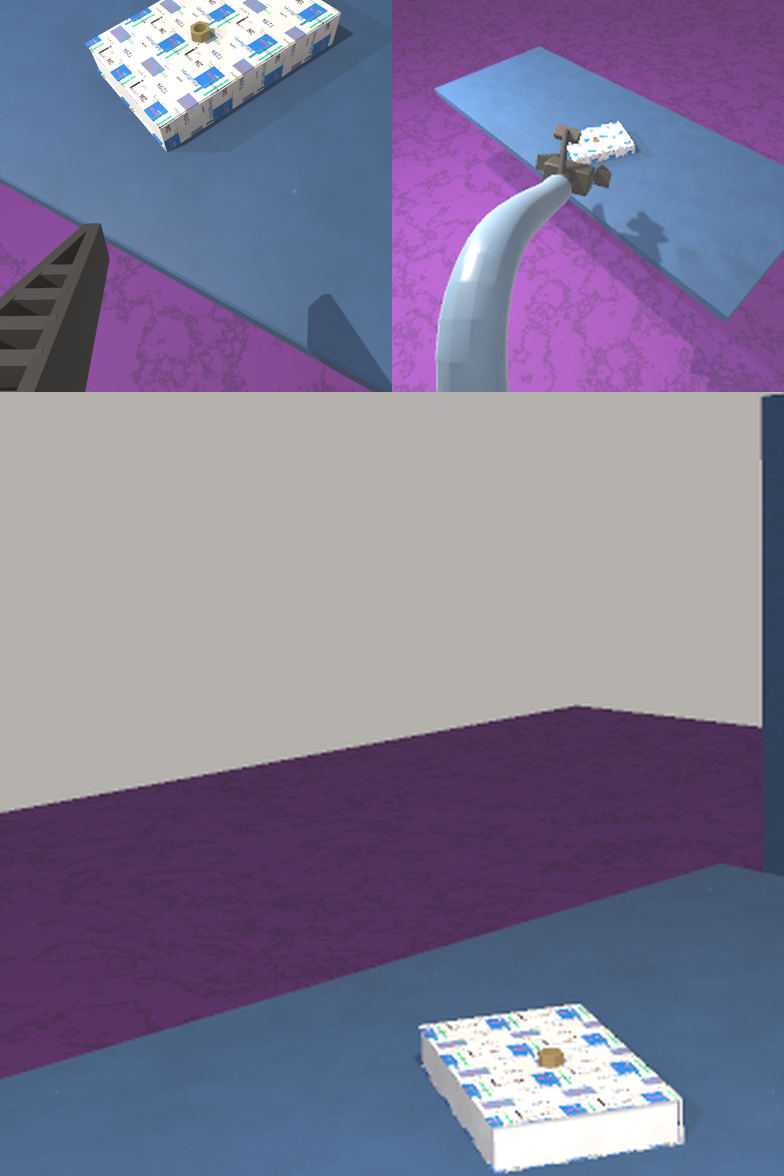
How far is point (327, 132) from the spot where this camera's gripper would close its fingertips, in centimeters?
21.8

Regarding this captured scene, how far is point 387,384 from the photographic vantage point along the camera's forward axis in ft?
0.68

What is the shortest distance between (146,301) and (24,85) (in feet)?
2.31

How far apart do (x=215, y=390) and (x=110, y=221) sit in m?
0.71

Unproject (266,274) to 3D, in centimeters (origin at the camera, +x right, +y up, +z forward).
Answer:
(4.8, -5.4, 24.3)

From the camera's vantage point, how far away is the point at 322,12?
0.31 meters

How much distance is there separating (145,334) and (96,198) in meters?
0.71

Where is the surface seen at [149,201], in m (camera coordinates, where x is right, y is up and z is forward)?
(-0.037, -0.004, 0.278)

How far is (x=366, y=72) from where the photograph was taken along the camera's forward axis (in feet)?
1.03

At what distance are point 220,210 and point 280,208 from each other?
45 mm

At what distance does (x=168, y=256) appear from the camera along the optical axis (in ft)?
0.84

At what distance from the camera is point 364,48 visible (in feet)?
1.07

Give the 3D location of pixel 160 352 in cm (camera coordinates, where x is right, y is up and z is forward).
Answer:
(-8.8, -38.9, 87.5)

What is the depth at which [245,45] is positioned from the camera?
11.79 inches

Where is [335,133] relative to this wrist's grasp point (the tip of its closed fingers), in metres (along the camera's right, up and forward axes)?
(0.088, 0.062, 0.190)

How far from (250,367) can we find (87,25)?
789 millimetres

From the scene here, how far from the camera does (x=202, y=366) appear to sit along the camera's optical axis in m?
0.85

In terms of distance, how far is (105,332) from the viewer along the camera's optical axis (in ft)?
2.99

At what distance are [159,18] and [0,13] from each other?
8.82 inches

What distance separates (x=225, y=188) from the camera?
27.6 cm
